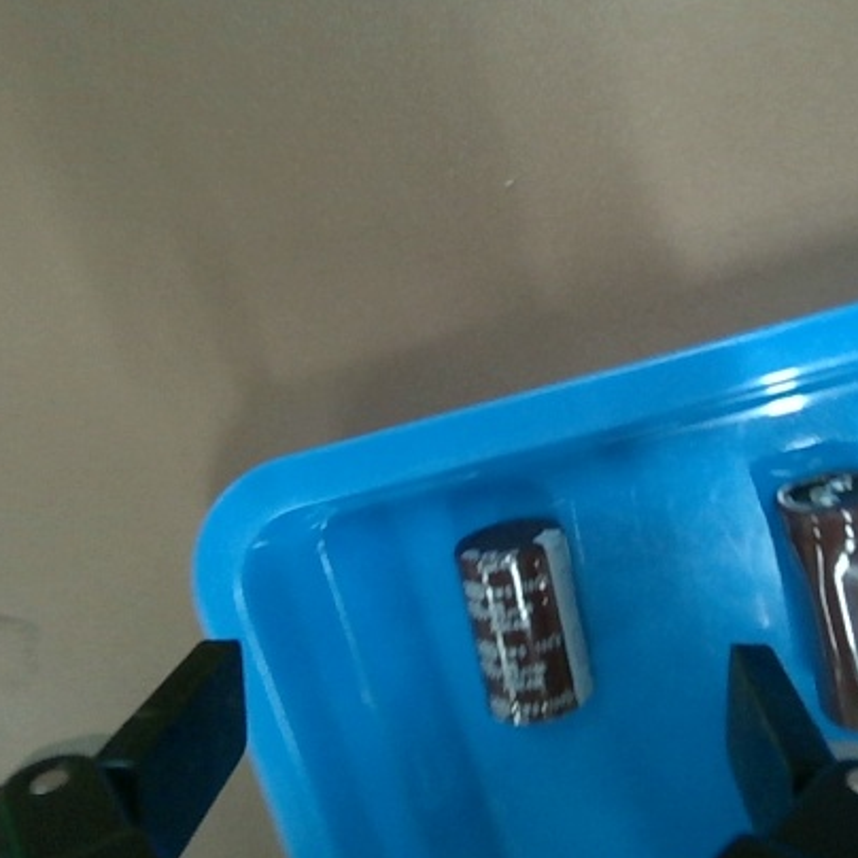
> Need the dark brown capacitor at pixel [515, 563]'s length. (in inches) Roughly is fine.
2 inches
> Is the width of the dark brown capacitor at pixel [515, 563] above 0.4 inches?
A. Yes B. No
A
> If I'm looking through this camera, how far away is the dark brown capacitor at pixel [515, 563]?
A. 26 inches B. 15 inches C. 47 inches D. 8 inches
D
